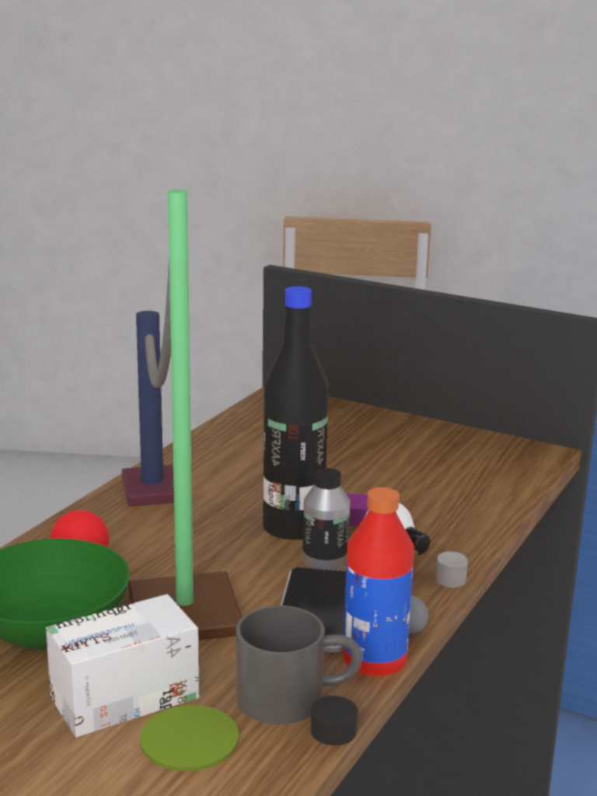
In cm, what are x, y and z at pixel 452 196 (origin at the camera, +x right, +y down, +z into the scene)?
(45.3, -59.2, 340.9)

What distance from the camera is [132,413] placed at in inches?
147.85

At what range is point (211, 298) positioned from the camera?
11.776 feet

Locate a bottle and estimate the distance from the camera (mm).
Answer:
[293, 422], 1343 mm

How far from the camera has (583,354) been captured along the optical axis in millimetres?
1619

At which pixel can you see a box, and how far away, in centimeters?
(122, 664), 104.5 centimeters

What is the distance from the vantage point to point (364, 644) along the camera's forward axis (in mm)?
1134

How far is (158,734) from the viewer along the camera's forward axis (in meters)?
1.047

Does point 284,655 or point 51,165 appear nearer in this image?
point 284,655

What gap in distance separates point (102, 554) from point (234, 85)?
235.4cm

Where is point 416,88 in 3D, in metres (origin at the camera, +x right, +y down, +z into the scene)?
(0.335, -0.881, 3.306)

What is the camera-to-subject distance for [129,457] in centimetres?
380.6

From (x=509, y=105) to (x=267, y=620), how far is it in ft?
8.204

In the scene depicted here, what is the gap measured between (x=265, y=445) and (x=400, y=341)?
44.1 cm

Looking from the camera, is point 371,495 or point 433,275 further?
point 433,275

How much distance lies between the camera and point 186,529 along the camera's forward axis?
1197 mm

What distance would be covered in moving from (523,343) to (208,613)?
2.222 ft

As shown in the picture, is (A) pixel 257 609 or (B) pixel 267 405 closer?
(A) pixel 257 609

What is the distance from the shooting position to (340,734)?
1.039 metres
